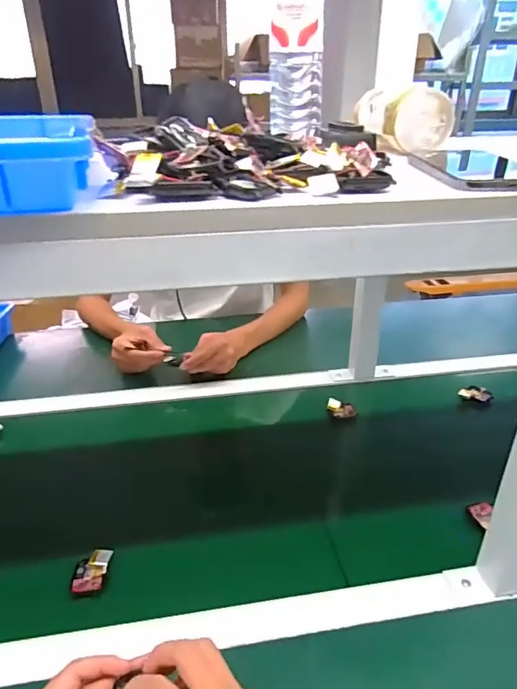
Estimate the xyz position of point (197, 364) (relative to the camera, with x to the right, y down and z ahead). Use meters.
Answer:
(-0.107, 0.036, 0.844)

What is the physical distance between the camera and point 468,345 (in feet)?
7.400

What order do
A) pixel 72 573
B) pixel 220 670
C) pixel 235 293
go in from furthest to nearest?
pixel 235 293, pixel 72 573, pixel 220 670

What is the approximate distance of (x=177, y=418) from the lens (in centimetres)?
94.4

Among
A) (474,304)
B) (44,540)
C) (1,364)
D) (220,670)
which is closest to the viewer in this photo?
(220,670)

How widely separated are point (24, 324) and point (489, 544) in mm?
2088

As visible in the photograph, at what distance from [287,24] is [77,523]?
728 mm

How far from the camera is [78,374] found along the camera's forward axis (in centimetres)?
91.7

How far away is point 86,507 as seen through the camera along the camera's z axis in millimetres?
752

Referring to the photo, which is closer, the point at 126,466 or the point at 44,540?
the point at 44,540

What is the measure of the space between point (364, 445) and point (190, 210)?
0.717 metres

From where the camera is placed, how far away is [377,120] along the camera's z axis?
555mm

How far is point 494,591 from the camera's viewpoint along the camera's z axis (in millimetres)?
507

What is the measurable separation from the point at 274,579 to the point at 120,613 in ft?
0.581

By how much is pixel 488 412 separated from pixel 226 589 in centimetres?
52.1

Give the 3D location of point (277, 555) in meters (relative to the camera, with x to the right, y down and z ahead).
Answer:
(0.023, 0.257, 0.586)

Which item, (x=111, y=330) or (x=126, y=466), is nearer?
(x=126, y=466)

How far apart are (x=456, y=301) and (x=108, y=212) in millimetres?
2234

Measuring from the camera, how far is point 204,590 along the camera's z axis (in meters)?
0.564

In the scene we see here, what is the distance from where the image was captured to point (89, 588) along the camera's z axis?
52.1cm

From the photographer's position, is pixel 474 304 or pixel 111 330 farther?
pixel 474 304

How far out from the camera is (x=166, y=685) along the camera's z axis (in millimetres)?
346

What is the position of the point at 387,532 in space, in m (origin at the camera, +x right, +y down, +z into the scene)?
(0.200, 0.292, 0.745)
